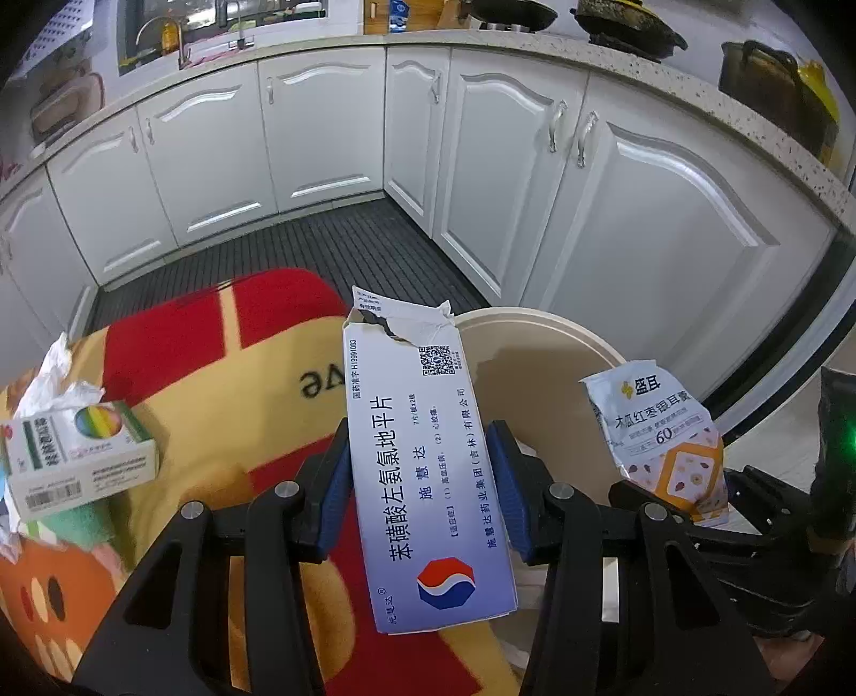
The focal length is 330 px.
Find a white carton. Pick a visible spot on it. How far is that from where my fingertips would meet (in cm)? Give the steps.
Where the fingertips would meet: pixel (423, 436), depth ~ 13.1 cm
White carton: pixel (432, 530), depth ~ 8.6 cm
Forward = object depth - fingertip depth = 8.6 - 13.1 = -4.5 cm
Right of the fingertips ~ 0.3 cm
Down from the fingertips ~ 1.8 cm
Straight-line distance = sqrt(forward**2 + right**2 + down**2) = sqrt((-4.5)**2 + 0.3**2 + 1.8**2) = 4.9 cm
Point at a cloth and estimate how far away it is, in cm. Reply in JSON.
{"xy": [233, 375], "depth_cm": 18.5}
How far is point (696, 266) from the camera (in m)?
0.340
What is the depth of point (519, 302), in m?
0.781
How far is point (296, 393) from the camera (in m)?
0.183
